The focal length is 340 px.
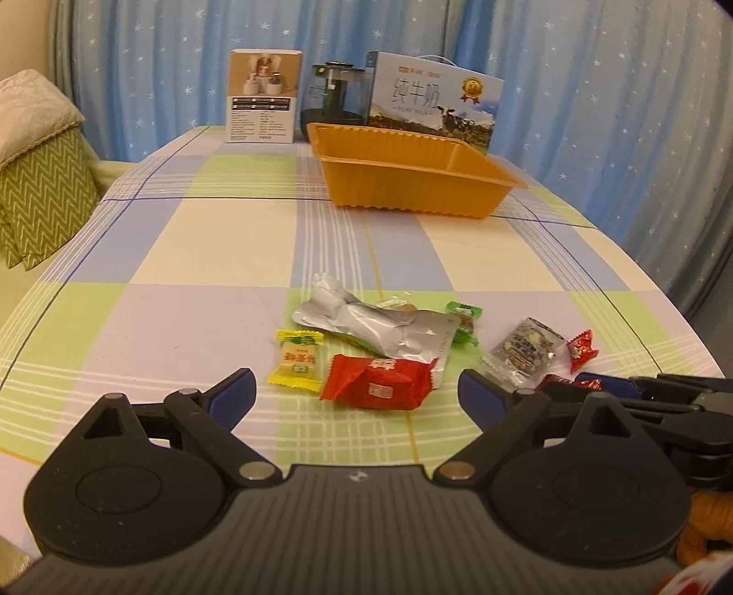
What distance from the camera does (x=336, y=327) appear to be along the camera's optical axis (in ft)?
0.775

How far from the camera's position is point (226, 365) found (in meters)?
0.208

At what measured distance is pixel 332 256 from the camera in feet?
1.061

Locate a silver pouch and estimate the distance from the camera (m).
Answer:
(385, 327), 0.227 m

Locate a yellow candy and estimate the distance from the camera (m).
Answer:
[296,362], 0.205 m

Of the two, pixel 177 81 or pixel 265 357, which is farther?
pixel 177 81

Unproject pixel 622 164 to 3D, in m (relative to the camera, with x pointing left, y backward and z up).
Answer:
(-0.847, -0.791, 0.399)

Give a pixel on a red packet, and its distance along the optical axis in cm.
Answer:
(380, 385), 18.3 cm

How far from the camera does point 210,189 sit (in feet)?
1.340

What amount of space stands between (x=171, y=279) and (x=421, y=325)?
21.0 centimetres

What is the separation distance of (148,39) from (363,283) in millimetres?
1210

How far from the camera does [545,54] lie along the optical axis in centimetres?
64.5

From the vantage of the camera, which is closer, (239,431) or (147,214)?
(239,431)

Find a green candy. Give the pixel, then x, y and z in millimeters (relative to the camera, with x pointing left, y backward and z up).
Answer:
[465, 321], at (-83, -254, -24)

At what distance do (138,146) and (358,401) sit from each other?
4.251ft

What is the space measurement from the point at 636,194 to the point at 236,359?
1.255m

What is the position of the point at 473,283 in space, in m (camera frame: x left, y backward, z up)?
(-0.114, -0.322, 0.006)

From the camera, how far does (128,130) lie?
3.132 feet

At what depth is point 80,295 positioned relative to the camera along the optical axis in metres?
0.228

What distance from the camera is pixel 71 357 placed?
0.180 meters

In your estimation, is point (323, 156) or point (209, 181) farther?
point (209, 181)
